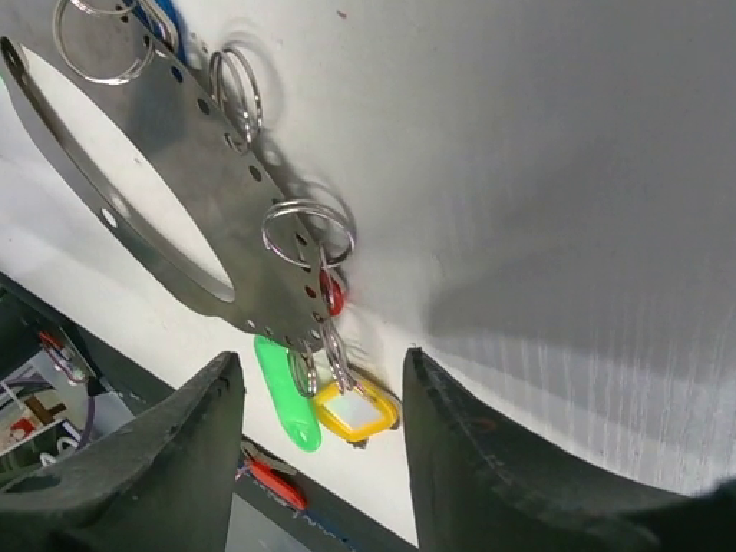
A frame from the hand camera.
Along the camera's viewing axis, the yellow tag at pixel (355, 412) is 20.3 cm out.
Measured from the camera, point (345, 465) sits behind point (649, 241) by 15.7 cm.
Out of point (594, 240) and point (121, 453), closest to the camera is point (121, 453).
